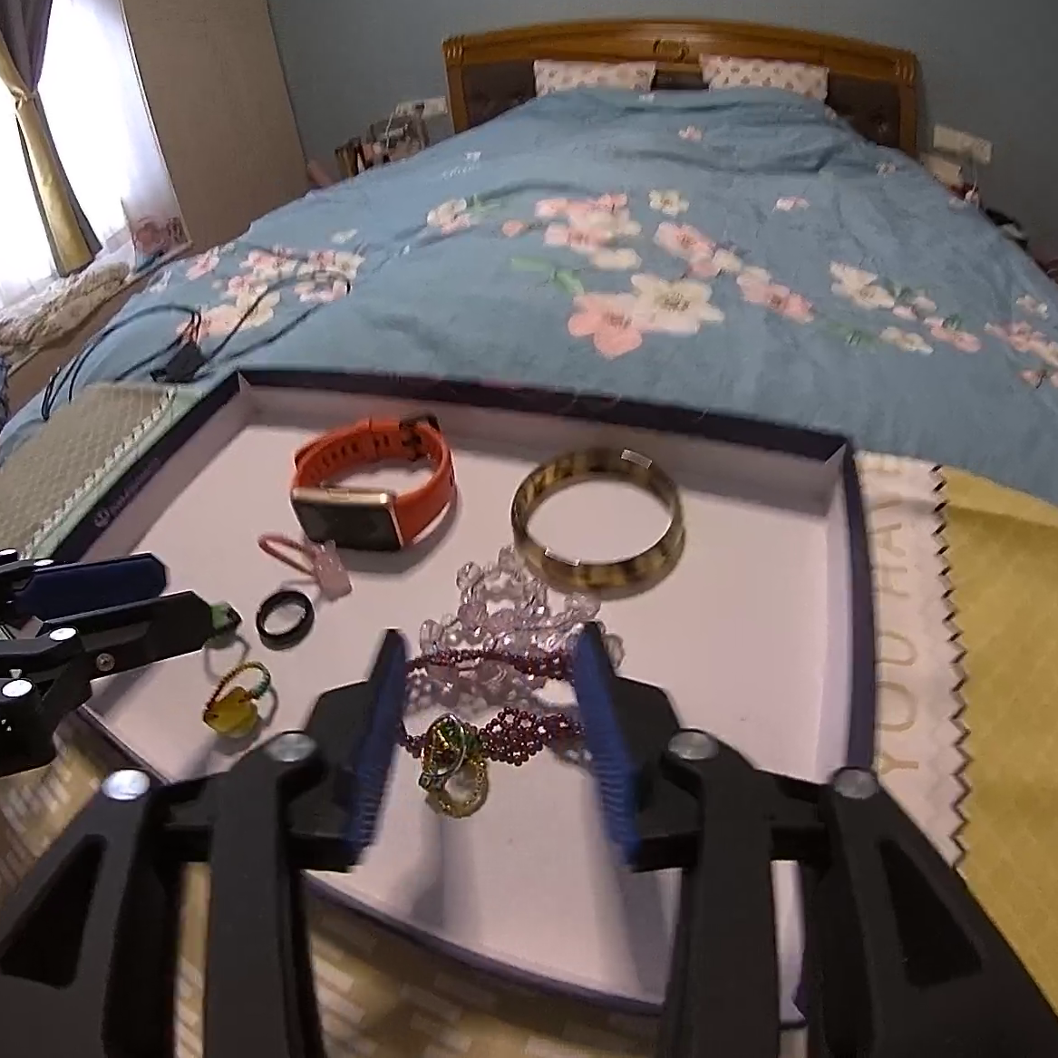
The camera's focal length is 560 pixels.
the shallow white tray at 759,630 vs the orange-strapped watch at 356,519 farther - The orange-strapped watch.
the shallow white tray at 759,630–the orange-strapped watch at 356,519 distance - 14.3 centimetres.
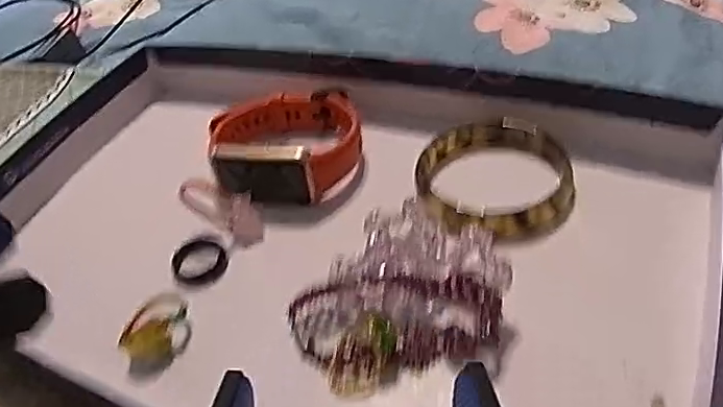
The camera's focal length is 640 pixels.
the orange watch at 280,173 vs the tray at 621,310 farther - The orange watch.
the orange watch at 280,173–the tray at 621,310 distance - 13.6 centimetres.
